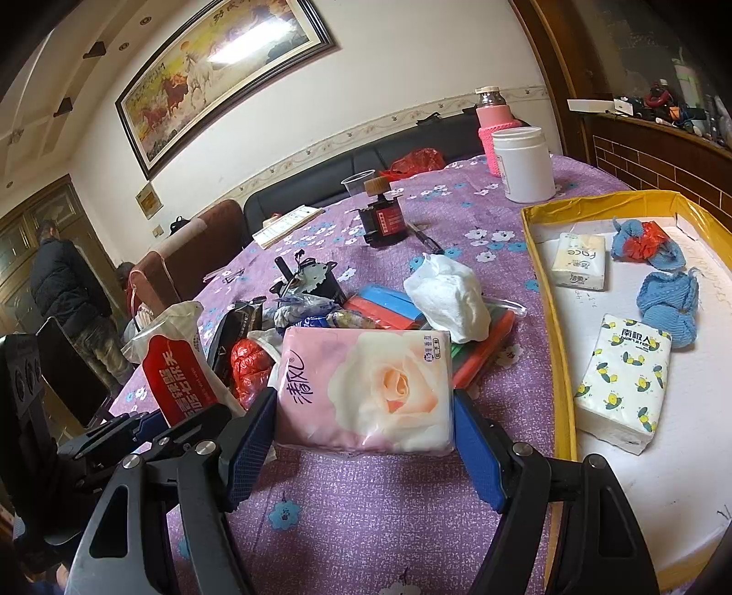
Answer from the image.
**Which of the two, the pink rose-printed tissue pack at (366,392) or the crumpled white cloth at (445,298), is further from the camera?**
crumpled white cloth

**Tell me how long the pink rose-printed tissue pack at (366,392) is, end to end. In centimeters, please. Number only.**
7.2

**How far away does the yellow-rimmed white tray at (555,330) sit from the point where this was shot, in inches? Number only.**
5.0

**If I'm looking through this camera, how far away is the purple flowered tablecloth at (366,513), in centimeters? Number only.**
12.9

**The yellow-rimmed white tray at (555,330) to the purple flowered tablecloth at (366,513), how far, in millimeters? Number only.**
145

